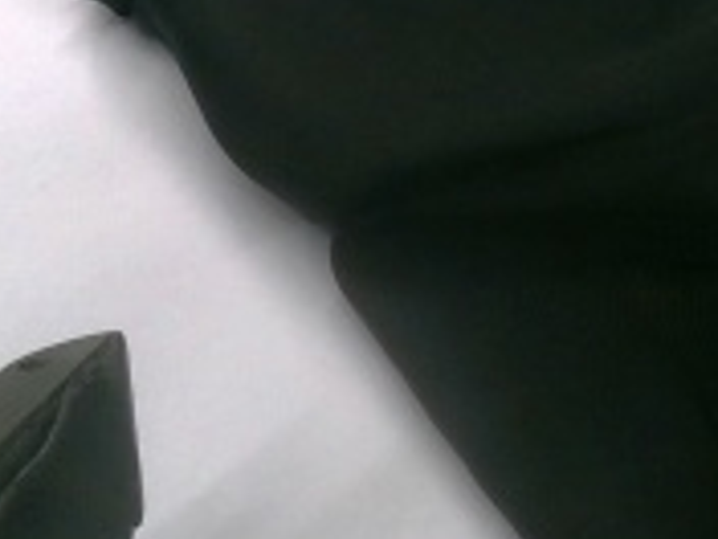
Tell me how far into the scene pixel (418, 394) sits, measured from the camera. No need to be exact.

13 centimeters.

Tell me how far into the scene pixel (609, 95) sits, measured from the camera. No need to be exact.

15 centimeters.

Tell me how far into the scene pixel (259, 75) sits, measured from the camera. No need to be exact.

15 centimeters.

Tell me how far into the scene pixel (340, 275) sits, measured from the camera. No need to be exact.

14 centimeters.

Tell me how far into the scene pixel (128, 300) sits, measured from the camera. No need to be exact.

14 centimeters.

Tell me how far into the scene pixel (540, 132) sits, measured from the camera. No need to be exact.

14 centimeters.

